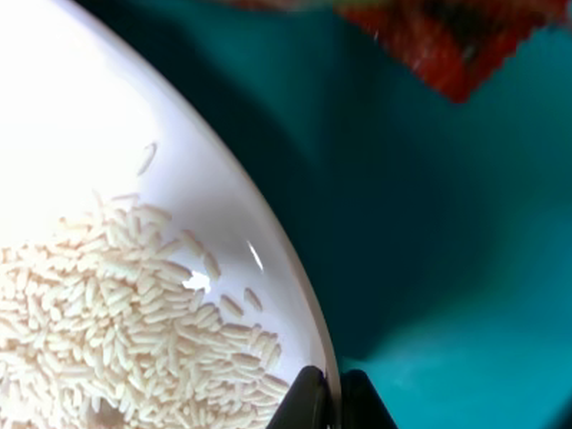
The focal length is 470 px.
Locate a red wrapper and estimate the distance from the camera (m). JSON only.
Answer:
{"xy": [449, 23], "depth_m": 0.072}

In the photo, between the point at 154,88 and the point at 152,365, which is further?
the point at 152,365

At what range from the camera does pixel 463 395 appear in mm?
99

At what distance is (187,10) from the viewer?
0.083 meters

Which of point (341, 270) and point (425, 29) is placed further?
point (341, 270)

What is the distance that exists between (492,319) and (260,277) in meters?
0.048

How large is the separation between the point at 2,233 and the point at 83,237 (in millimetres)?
18

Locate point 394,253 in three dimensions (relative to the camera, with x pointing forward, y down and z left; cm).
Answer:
(9.0, 0.8, -2.2)

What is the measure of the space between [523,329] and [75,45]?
0.325 feet

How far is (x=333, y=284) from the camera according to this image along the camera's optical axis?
0.096 m

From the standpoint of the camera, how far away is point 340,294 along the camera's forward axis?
0.097 m

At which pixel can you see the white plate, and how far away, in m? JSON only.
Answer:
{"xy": [62, 181], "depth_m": 0.096}

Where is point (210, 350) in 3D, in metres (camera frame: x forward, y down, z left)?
(0.102, 0.029, 0.016)

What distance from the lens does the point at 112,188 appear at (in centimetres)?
9.4

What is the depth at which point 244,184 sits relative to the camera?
8.9cm

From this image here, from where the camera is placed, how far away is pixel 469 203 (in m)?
0.083

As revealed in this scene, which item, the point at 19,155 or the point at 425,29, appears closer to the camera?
the point at 425,29

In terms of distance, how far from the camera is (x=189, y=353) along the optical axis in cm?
10.3

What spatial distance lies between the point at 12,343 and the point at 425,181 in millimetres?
97
